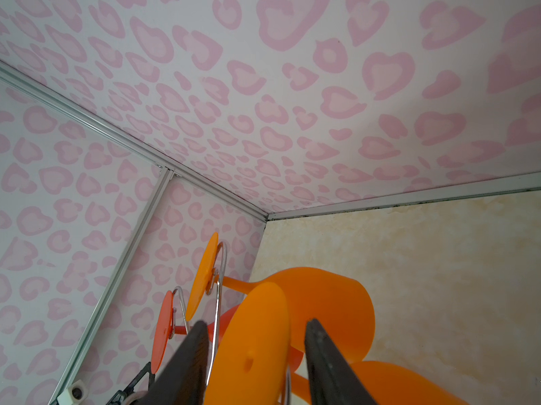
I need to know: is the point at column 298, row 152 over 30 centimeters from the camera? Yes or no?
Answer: Yes
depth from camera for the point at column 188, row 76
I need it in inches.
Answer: Its depth is about 15.7 inches.
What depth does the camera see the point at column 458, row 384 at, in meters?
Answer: Estimated at 0.300 meters.
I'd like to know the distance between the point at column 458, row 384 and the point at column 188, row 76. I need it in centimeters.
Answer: Somewhere around 57.9 centimeters.
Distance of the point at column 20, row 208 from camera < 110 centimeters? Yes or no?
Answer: Yes
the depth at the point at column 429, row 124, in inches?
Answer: I'd say 13.1 inches.
